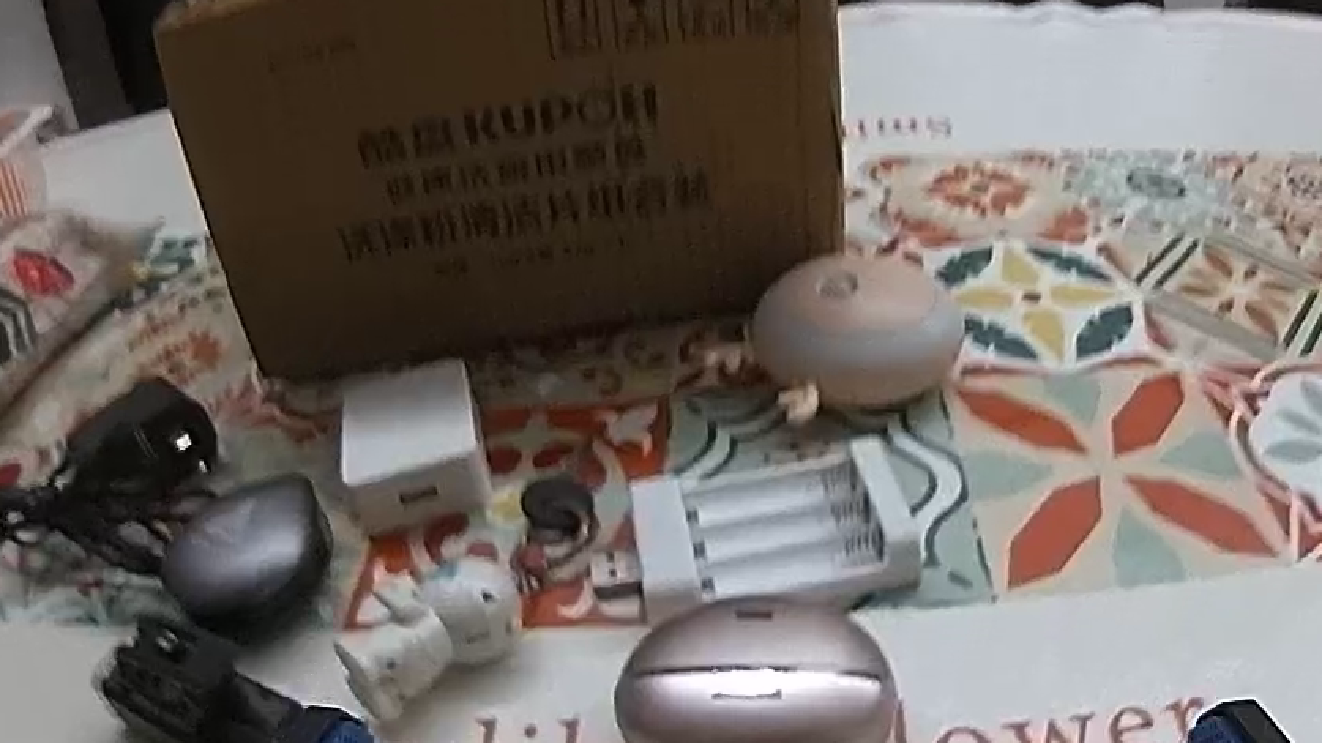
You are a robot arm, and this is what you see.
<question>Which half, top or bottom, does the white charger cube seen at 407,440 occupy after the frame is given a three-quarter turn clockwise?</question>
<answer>bottom</answer>
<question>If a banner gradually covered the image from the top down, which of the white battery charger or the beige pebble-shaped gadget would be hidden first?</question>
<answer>the beige pebble-shaped gadget</answer>
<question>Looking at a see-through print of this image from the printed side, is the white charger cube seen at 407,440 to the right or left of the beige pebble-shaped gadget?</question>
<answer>left</answer>
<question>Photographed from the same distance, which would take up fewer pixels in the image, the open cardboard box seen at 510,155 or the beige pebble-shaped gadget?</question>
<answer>the beige pebble-shaped gadget</answer>
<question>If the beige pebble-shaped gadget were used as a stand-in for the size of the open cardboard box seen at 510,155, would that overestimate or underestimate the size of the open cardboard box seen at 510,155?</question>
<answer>underestimate</answer>
